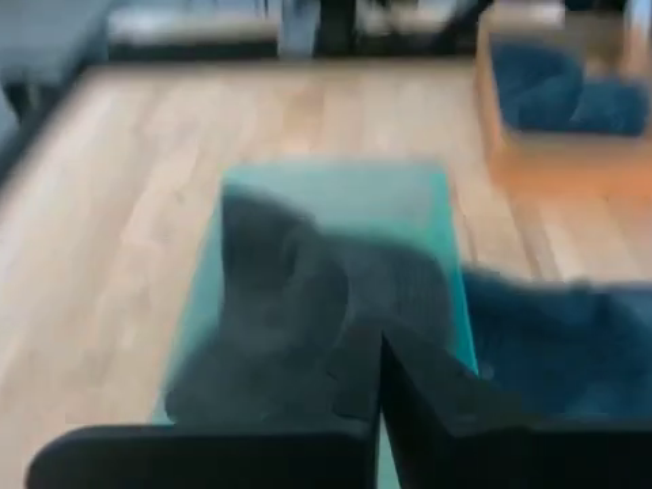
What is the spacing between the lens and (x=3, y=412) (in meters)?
0.319

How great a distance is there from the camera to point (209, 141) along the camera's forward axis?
519mm

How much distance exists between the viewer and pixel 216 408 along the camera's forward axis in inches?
10.02

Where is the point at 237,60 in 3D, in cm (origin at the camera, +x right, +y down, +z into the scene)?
(-12.7, -26.2, 62.8)

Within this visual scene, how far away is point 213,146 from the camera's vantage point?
514 millimetres

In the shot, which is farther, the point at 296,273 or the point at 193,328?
the point at 193,328

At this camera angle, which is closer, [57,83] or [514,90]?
[514,90]

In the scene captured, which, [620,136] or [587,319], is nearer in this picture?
[587,319]

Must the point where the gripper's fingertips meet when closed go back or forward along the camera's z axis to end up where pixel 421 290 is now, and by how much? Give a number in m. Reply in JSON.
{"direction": "forward", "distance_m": 0.198}

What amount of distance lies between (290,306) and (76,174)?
35.5 cm

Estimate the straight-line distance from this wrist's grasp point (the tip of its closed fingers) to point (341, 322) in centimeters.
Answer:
17.8

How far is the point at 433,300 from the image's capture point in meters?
0.303

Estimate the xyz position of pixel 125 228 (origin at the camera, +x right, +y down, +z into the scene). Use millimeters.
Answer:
(-197, -15, 433)

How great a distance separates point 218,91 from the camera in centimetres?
59.0

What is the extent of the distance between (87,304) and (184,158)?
20.0 centimetres

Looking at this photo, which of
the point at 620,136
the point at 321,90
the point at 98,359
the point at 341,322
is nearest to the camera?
the point at 341,322

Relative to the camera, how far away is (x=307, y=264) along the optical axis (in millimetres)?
293

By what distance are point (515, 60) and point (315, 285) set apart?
39.2cm

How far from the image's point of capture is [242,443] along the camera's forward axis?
0.035m

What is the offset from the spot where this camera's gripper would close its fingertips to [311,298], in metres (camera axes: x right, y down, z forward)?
(-0.020, 0.014, 0.168)

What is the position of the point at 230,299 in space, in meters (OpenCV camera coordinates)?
(-0.069, 0.040, 0.318)

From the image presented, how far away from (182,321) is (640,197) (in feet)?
1.462

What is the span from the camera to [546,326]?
297 mm

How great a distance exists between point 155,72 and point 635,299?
2.082ft

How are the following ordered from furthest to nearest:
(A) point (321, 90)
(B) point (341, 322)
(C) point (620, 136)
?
(A) point (321, 90) > (C) point (620, 136) > (B) point (341, 322)

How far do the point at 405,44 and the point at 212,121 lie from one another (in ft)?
0.957

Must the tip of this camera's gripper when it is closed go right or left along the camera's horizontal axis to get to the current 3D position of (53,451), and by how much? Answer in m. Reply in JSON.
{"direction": "left", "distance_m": 0.033}
